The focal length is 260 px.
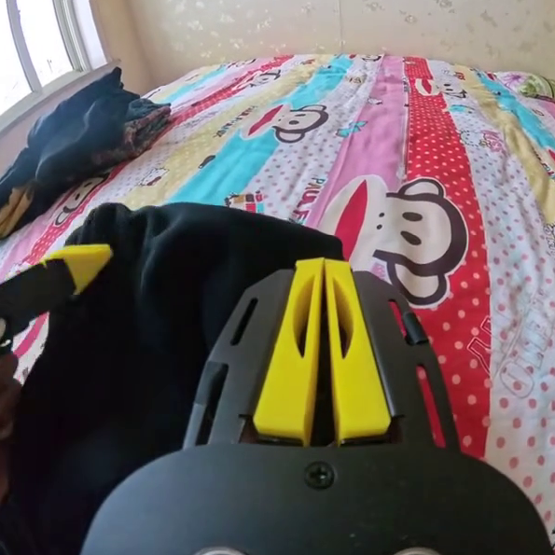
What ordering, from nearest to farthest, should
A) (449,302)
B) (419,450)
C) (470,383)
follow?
(419,450)
(470,383)
(449,302)

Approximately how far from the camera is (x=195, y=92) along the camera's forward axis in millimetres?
760

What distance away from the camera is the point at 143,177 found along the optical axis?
15.26 inches

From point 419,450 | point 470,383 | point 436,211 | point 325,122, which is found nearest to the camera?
point 419,450

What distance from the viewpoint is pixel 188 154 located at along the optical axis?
40.7cm

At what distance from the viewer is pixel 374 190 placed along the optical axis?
0.888 feet

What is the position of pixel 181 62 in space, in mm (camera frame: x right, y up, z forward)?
(-593, 1193, 1138)

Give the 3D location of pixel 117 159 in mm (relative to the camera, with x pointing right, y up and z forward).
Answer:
(-332, 232, 449)

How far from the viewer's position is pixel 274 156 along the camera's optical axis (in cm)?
35.8

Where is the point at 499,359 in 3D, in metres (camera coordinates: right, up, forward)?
(0.153, -0.060, 0.134)

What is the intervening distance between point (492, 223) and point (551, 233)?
8.7cm

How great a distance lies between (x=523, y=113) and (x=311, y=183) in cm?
67.5

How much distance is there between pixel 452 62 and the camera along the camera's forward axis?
2.270 ft

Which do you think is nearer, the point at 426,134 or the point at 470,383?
the point at 470,383

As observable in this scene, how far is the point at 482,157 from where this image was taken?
0.275 metres

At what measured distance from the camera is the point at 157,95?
2.867ft

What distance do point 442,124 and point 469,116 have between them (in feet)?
0.354

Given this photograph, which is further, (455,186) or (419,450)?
(455,186)

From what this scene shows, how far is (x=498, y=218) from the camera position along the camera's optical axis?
0.209m

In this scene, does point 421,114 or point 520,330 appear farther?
point 421,114

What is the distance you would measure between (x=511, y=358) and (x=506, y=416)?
4.5cm

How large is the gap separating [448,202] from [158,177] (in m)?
0.406

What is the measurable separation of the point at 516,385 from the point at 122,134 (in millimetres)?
667
